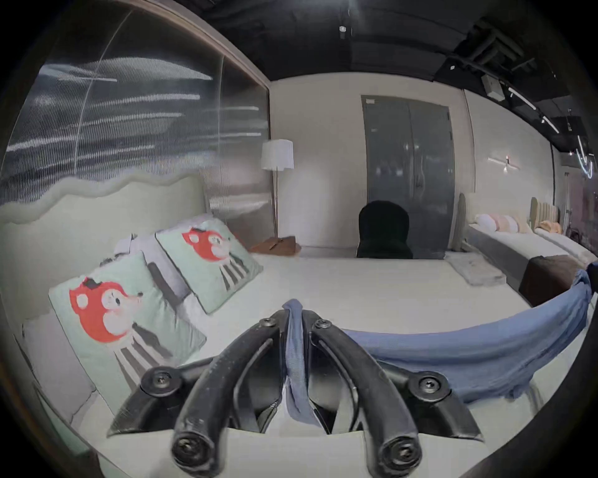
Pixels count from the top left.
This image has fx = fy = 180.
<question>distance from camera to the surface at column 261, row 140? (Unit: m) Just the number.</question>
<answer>2.128</answer>
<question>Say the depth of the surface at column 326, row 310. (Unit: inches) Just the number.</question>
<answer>23.9</answer>
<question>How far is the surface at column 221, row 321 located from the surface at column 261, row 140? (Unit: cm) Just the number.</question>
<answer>227.6</answer>
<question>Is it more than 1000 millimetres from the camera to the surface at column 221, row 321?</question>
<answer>Nope.</answer>
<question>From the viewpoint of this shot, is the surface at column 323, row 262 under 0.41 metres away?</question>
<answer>Nope.</answer>
